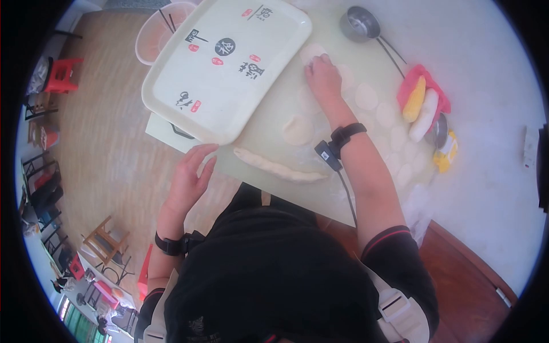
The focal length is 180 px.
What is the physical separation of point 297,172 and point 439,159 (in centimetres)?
59.9

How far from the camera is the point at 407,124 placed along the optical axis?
1.526 feet

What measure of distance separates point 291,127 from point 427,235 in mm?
633

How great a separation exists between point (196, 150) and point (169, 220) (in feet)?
0.450

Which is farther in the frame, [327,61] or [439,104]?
[439,104]

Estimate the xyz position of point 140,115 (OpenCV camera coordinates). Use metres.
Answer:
(-1.007, -0.368, 0.891)

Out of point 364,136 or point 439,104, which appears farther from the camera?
point 439,104

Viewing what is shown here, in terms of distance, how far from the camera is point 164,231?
9.99 inches

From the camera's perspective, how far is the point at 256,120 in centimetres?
38.8

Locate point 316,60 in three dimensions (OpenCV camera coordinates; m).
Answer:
(0.071, -0.237, 0.329)

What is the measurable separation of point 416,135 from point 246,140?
534mm

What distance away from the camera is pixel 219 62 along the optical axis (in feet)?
1.073

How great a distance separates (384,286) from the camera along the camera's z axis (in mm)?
147

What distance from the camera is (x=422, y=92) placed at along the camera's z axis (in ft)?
1.334

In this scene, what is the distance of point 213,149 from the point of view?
31.1cm

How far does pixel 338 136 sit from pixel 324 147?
51 mm

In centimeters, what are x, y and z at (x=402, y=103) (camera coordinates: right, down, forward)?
(38.4, -21.0, 44.4)

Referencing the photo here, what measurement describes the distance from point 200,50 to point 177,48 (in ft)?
0.214

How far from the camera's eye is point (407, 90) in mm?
437

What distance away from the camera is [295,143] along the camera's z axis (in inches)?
16.93
